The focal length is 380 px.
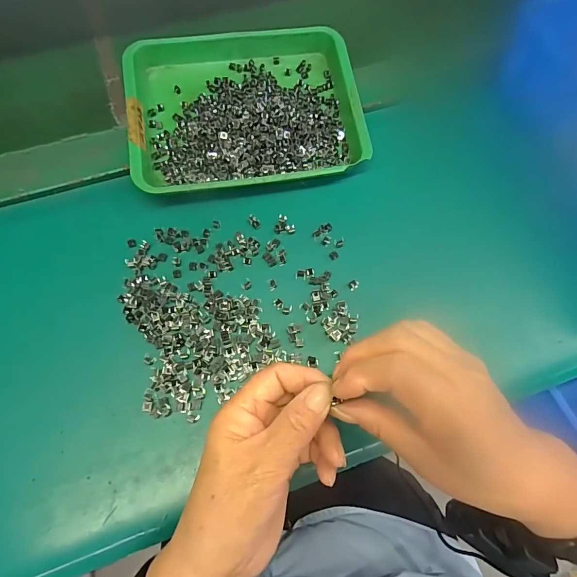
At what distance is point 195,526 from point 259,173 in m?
0.27

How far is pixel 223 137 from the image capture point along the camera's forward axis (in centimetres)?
35.0

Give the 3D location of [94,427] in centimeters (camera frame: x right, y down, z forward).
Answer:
(-42.7, 30.7, 83.1)

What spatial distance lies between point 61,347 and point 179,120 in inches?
22.97

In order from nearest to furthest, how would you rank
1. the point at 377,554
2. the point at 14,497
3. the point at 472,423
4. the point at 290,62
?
1. the point at 472,423
2. the point at 377,554
3. the point at 290,62
4. the point at 14,497

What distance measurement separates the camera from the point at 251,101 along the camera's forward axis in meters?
0.37

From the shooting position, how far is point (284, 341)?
29.7 centimetres

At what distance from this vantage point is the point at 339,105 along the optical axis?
0.38m

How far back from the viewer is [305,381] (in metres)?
0.23

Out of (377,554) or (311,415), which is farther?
(377,554)

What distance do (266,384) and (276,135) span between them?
0.780 feet

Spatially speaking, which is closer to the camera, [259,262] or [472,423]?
[472,423]

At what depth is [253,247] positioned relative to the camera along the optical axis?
0.33 meters

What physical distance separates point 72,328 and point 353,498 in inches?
23.58

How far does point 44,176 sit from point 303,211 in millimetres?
255

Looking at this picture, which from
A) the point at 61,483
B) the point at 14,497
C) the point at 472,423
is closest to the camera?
the point at 472,423

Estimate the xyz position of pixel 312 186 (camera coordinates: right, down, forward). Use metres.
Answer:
(0.022, -0.093, 0.342)

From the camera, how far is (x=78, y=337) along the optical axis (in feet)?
2.50

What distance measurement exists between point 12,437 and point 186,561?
0.70 m

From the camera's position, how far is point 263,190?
0.34 meters

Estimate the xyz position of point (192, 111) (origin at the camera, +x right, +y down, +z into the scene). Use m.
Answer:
(-0.093, -0.171, 0.364)

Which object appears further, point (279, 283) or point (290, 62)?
point (290, 62)

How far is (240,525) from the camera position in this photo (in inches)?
7.38
